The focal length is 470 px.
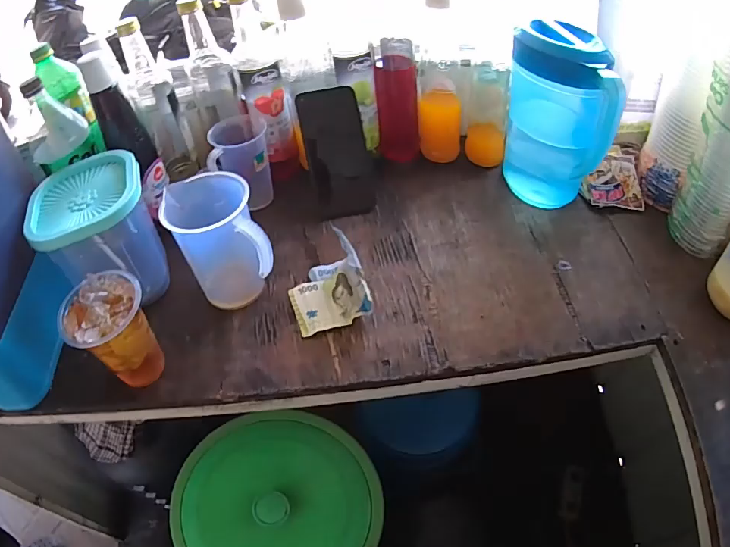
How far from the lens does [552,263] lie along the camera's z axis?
552 millimetres

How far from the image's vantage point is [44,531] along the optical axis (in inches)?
40.35

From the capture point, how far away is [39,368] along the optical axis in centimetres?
43.8

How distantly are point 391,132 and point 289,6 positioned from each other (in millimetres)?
230

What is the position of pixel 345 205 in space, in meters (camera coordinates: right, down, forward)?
(-0.052, -0.189, 1.308)

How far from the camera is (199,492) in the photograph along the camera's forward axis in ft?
2.156

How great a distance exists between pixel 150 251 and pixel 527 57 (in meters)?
0.499

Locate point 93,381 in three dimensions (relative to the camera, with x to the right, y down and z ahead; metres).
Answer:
(-0.301, 0.120, 0.452)

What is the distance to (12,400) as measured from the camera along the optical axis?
0.414 meters

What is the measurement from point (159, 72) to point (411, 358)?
45.4 centimetres

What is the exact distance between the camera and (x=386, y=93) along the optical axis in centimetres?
60.9

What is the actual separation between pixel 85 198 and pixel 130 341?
173 mm

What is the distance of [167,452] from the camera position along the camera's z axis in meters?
0.896

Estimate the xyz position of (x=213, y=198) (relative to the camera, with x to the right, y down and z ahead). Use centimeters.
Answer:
(-15.2, -7.9, 45.8)

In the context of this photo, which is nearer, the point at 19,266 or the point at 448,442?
the point at 19,266

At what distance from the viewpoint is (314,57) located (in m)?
0.563

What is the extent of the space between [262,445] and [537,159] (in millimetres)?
595

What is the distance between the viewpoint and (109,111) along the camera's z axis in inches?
17.88

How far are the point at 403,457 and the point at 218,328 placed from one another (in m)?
0.445
